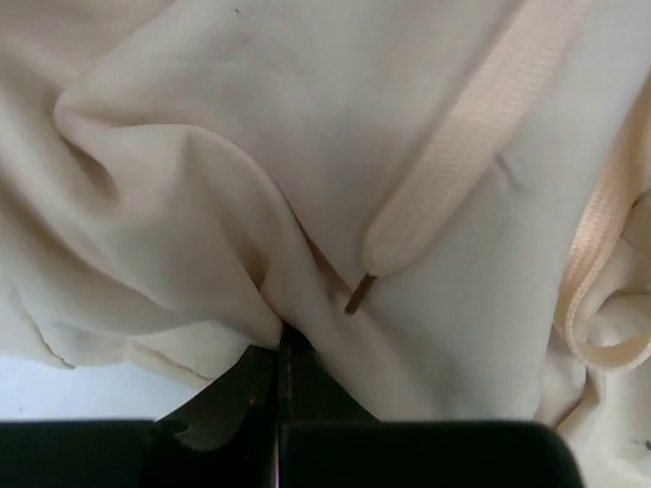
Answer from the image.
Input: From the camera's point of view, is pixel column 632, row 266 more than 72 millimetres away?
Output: Yes
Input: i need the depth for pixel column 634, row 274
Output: 116 millimetres
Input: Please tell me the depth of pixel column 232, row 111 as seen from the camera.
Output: 118 millimetres
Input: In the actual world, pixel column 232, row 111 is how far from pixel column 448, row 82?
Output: 49 millimetres
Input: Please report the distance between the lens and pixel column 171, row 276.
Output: 119 millimetres
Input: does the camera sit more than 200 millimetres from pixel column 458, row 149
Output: No
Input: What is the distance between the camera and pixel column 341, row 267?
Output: 120 millimetres
